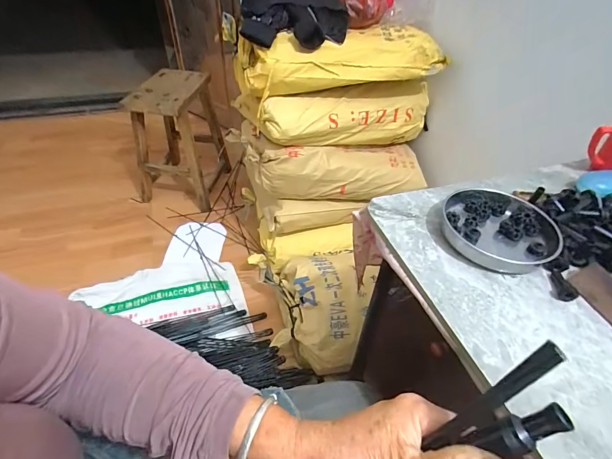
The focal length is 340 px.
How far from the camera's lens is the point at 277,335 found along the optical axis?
1.08 metres

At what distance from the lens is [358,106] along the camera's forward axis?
3.744 ft

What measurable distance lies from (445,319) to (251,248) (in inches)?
47.29

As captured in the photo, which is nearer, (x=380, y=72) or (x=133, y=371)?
(x=133, y=371)

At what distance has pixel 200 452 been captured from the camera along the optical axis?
0.758 ft

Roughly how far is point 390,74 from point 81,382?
1.11 meters

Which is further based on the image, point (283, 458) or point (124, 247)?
point (124, 247)

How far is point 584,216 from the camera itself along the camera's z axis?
0.47 metres

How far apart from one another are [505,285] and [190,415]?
35.8 centimetres

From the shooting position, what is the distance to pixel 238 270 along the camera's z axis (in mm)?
1417

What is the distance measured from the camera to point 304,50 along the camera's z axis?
991mm

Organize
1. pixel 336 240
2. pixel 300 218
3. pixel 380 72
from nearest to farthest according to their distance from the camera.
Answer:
pixel 380 72 → pixel 300 218 → pixel 336 240

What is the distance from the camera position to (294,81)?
101.1 cm

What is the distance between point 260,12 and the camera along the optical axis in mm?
960

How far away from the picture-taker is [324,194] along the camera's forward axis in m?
1.24

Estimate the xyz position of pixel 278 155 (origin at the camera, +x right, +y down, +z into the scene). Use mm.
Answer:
(-90, -242, 1126)

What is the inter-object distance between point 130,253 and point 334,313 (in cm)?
100.1

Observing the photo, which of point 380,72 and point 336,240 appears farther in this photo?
point 336,240

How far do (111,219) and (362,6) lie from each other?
1.39 m

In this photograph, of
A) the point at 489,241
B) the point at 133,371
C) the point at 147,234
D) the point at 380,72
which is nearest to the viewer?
the point at 133,371

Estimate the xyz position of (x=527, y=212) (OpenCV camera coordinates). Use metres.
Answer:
(0.300, -0.023, 0.468)

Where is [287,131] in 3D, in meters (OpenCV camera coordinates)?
(-0.056, -0.300, 1.052)

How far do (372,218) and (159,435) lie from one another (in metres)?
0.35
